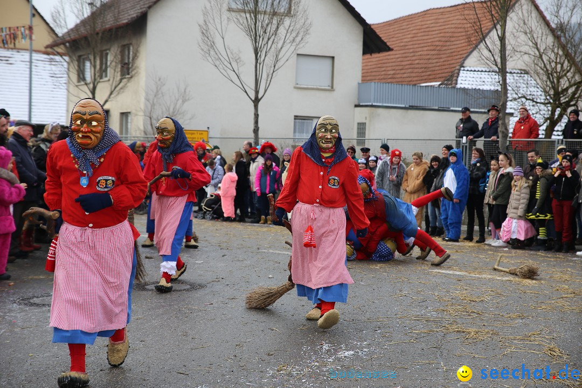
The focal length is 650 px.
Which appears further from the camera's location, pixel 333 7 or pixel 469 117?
pixel 333 7

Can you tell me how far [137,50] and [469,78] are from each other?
14.5 metres

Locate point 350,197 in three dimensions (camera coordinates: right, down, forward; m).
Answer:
(0.61, 0.04, 6.69)

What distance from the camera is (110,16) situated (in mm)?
25406

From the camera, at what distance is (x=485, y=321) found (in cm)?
658

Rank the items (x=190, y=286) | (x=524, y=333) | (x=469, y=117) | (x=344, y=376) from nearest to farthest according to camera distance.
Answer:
(x=344, y=376) < (x=524, y=333) < (x=190, y=286) < (x=469, y=117)

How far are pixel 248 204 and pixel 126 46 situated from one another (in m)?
12.8

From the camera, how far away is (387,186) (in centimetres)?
1542

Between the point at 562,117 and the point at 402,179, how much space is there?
734 centimetres

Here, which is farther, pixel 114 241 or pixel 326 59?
pixel 326 59

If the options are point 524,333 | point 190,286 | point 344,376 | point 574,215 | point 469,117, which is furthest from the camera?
point 469,117

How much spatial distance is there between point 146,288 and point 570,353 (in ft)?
16.5

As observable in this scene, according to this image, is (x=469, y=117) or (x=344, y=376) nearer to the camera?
(x=344, y=376)

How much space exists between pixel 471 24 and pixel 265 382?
1374 centimetres

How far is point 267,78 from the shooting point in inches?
942

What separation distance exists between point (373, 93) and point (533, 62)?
8.38m

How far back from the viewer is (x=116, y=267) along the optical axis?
509 centimetres

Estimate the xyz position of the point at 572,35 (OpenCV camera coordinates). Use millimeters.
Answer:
(8514, -4799, 19531)

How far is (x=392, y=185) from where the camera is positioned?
606 inches

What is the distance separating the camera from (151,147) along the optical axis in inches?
418

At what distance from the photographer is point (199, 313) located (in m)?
6.87

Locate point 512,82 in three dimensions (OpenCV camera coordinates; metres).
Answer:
(8.72, -4.37, 25.39)

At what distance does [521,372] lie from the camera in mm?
5047
